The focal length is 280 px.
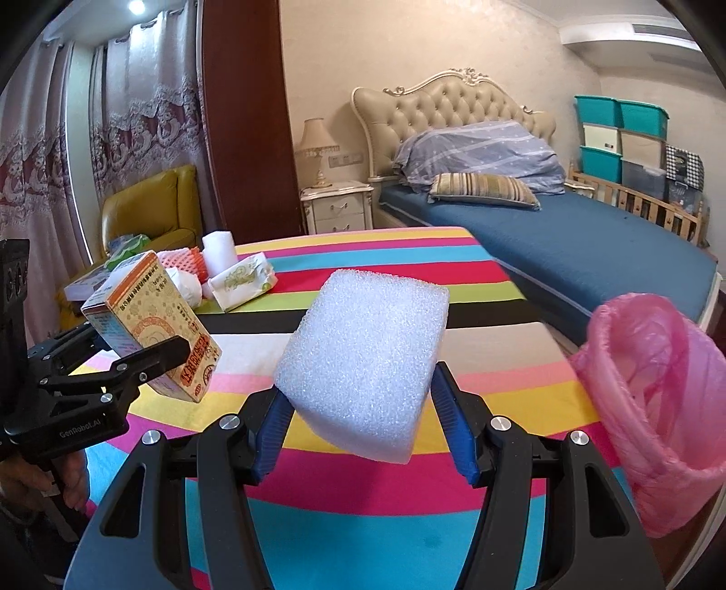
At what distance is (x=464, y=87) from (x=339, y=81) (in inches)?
40.68

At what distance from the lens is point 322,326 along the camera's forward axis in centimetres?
10.2

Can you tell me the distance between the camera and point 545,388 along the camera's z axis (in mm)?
187

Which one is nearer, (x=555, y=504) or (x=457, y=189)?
(x=555, y=504)

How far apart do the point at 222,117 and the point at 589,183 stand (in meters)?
3.554

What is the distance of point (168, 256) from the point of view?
360mm

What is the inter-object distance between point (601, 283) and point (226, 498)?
0.819 meters

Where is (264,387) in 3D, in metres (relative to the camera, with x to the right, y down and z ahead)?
(-0.087, 0.076, 0.221)

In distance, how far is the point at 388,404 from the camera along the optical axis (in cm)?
8.0

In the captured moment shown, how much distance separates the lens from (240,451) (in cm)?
6.6

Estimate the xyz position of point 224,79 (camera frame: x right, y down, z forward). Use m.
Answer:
(-0.451, -0.709, 0.598)

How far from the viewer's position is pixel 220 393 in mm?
217

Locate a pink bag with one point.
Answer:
(658,363)

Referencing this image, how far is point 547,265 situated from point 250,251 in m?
0.772

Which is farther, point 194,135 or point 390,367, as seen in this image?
point 194,135

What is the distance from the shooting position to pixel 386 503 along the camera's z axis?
0.432 feet

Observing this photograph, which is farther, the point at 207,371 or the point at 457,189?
the point at 457,189

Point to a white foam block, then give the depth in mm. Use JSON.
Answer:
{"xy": [363, 363], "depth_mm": 90}

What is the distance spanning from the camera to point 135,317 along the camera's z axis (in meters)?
0.122
